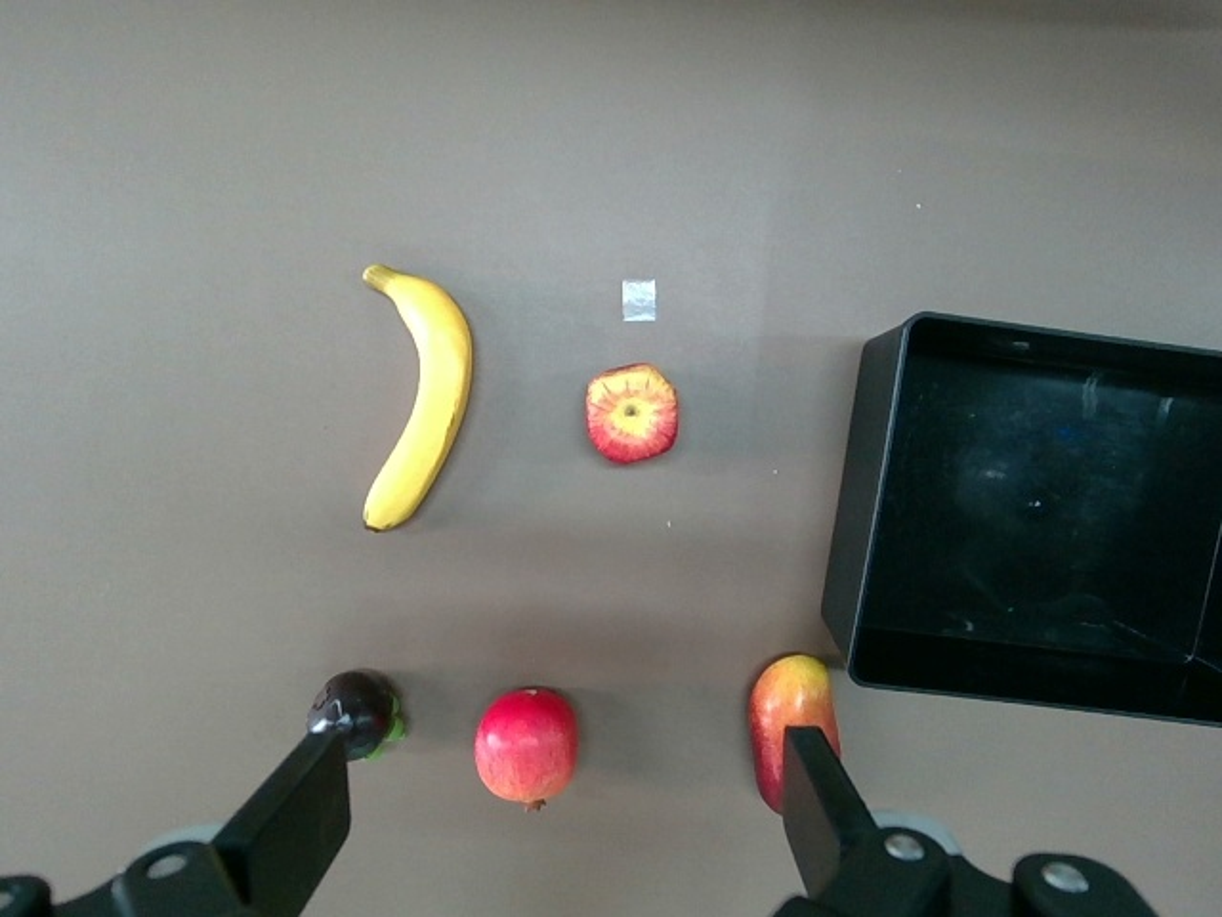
1. If image x increased to the left instead, would the x of the banana at (434, 319) minus the x of the apple at (631, 400) be negative or positive?
Positive.
2. If the banana at (434, 319) were pushed directly away from the apple at (631, 400), would it move to the left or right in the image?
Left.
